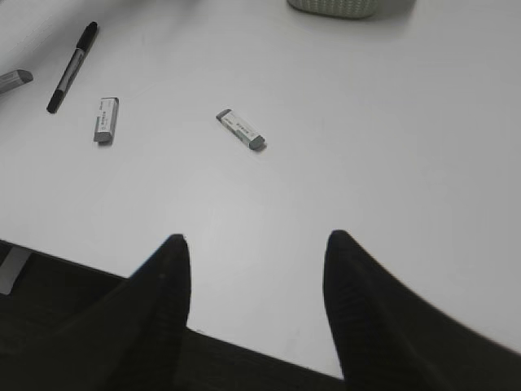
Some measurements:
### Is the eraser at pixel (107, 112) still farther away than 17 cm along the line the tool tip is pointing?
yes

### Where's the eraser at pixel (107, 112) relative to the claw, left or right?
Pretty sure it's left.

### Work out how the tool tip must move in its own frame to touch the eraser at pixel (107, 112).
Move 15.3 cm to the left, 3.7 cm down and 32.2 cm forward.

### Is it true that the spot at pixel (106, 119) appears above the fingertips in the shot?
Yes.

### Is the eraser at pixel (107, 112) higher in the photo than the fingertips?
Yes.

